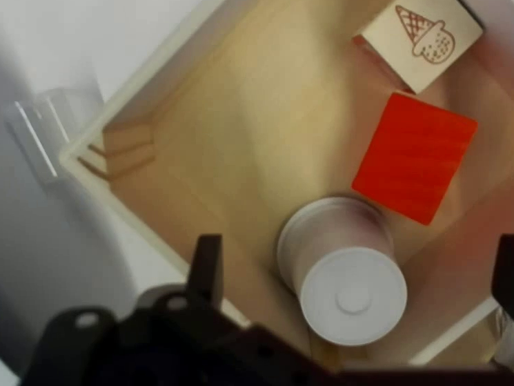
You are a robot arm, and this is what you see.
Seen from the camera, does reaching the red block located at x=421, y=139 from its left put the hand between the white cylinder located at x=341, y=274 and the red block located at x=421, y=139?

yes

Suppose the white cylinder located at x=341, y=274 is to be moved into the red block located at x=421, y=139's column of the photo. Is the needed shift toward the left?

no

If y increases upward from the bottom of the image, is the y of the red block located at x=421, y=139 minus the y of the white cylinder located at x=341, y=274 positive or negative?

positive

